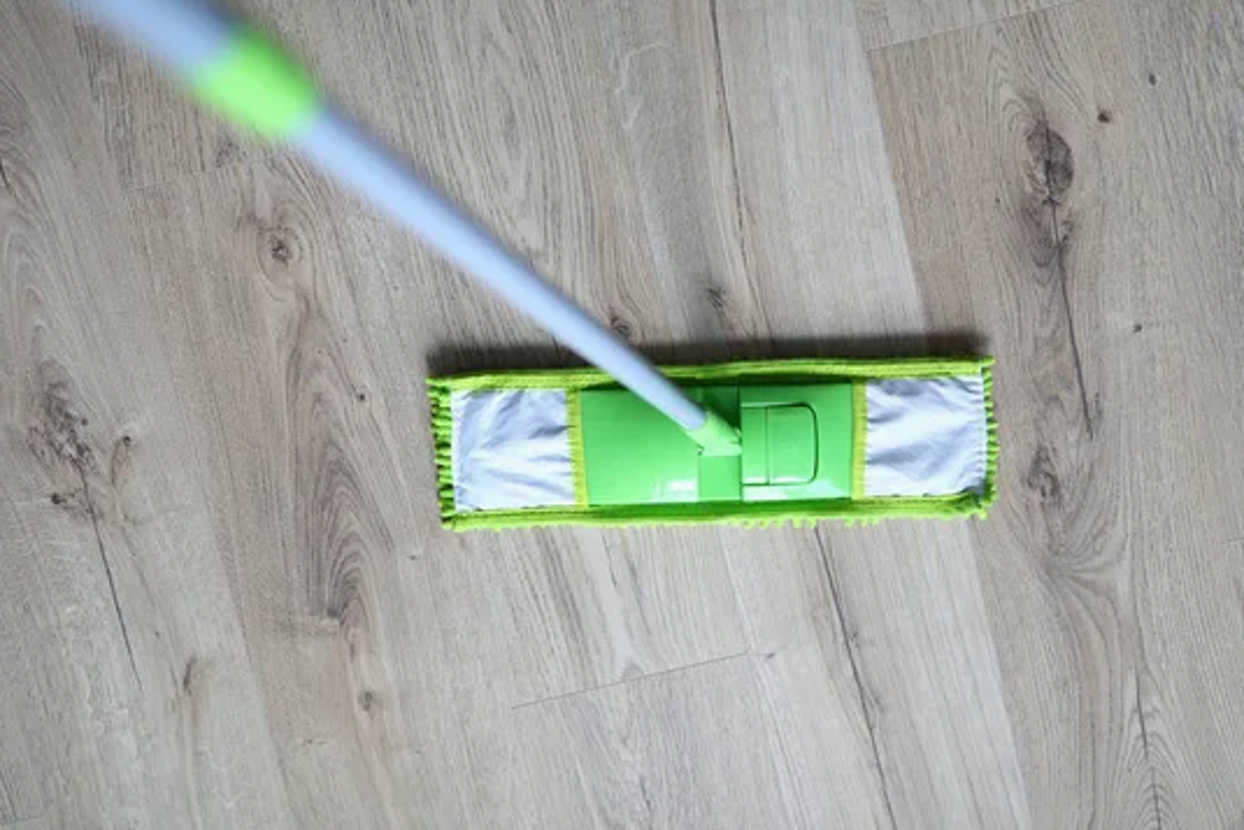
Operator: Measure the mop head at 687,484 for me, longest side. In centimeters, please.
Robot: 38.6cm.
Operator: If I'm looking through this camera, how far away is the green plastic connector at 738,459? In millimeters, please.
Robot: 1036mm.
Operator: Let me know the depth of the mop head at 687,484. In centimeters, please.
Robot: 103.7cm.
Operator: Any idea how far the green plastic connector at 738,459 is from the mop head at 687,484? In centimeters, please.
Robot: 3.9cm.
